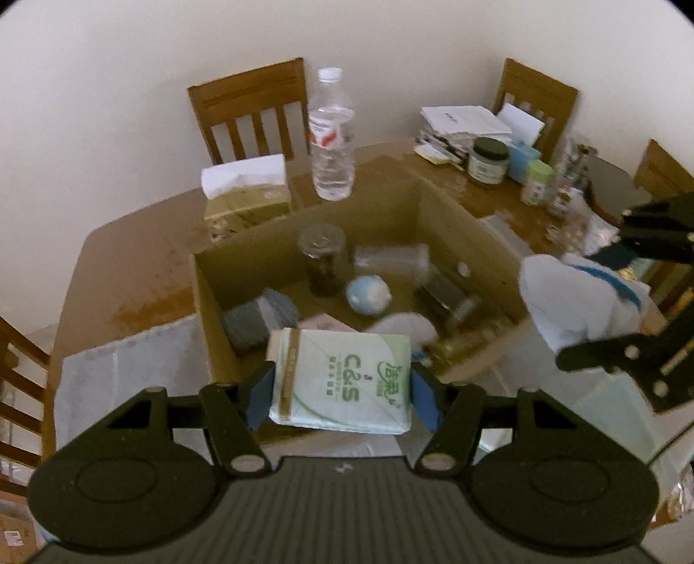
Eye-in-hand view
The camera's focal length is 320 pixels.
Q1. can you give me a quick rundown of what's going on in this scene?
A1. a black gripper is holding a white pack with green print in front of an open brown box full of assorted items. the box sits on a wooden table with a bottle, jars and papers around it, and there are wooden chairs nearby. another dark gripper on the right is holding something white.

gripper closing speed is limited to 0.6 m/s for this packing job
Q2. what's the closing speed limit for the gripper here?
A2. 0.6 m/s

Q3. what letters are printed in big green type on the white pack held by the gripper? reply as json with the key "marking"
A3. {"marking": "C&S"}

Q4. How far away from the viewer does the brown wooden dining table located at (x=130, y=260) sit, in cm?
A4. 47.1 centimeters, roughly.

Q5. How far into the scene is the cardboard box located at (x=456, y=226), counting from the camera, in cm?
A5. Close to 34.7 centimeters.

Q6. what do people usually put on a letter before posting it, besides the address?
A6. a postage stamp

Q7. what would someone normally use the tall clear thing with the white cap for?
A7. it's a bottle, normally used for holding water or another drink.

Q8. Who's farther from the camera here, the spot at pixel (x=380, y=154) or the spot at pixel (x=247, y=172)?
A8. The spot at pixel (x=380, y=154) is farther.

